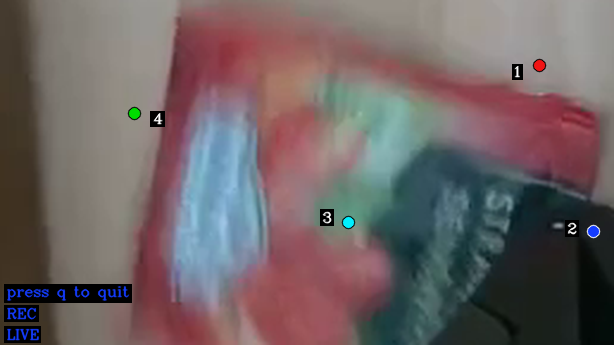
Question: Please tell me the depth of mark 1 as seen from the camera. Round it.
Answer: 0.11 metres

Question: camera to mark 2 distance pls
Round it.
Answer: 0.09 metres

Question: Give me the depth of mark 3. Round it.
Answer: 0.13 metres

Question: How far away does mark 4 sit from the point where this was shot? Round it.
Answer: 0.17 metres

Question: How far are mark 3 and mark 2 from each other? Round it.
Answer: 0.05 metres

